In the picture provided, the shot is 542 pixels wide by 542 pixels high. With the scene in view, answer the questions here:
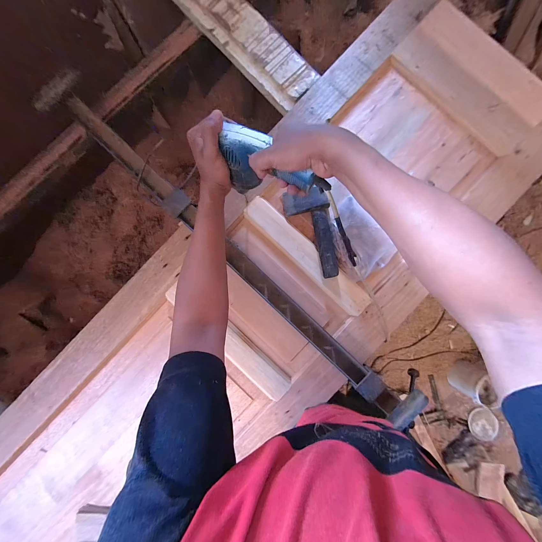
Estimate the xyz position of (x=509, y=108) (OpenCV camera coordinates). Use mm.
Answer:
(658, -449, 630)

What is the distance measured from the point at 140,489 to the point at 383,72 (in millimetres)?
952

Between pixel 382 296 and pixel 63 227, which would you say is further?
pixel 63 227

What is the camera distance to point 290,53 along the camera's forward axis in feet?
2.222

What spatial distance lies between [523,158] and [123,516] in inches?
40.22

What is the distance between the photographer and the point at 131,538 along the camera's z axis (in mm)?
154

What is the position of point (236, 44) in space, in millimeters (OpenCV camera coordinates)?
(-104, -681, 686)

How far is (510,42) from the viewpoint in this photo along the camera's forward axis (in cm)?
102.6

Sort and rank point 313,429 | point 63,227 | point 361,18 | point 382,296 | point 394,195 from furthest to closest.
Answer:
point 63,227
point 361,18
point 382,296
point 313,429
point 394,195

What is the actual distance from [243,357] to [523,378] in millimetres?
540

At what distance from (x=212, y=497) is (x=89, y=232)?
1.489 meters

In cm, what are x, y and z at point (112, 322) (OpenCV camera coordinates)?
(-43.4, 14.0, 62.5)

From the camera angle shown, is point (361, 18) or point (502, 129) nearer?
point (502, 129)

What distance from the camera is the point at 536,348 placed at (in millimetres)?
167

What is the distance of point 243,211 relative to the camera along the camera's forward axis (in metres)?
0.618

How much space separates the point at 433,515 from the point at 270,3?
1866 millimetres

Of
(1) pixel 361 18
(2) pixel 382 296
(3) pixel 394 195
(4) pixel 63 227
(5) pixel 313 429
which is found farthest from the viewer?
(4) pixel 63 227

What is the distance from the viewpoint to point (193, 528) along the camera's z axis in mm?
159

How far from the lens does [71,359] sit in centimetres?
62.1

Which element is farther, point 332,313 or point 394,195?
point 332,313

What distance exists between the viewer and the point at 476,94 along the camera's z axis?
64.1 cm

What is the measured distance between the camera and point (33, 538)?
0.627m

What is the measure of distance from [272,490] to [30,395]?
79.5cm
